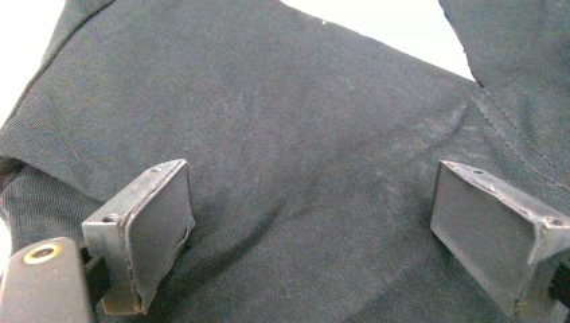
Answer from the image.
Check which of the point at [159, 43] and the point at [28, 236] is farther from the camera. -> the point at [159, 43]
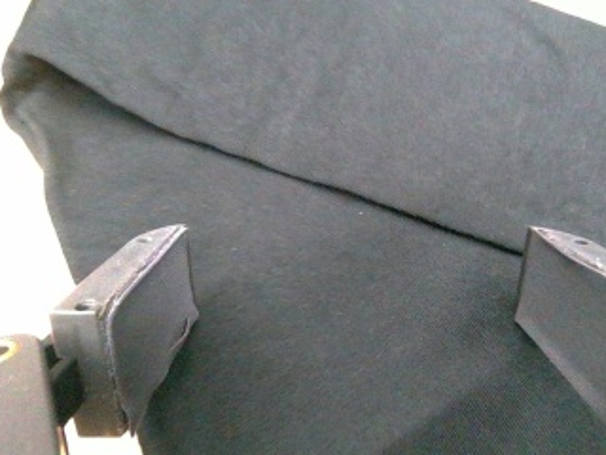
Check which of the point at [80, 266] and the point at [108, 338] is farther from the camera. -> the point at [80, 266]
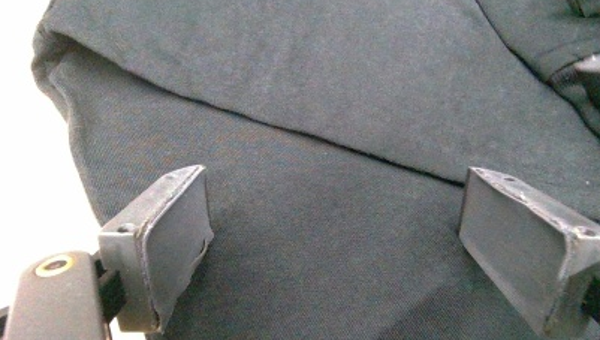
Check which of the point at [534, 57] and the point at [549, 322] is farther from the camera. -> the point at [534, 57]
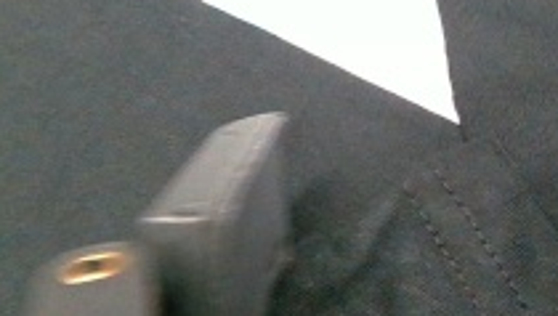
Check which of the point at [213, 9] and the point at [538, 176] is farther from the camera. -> the point at [213, 9]
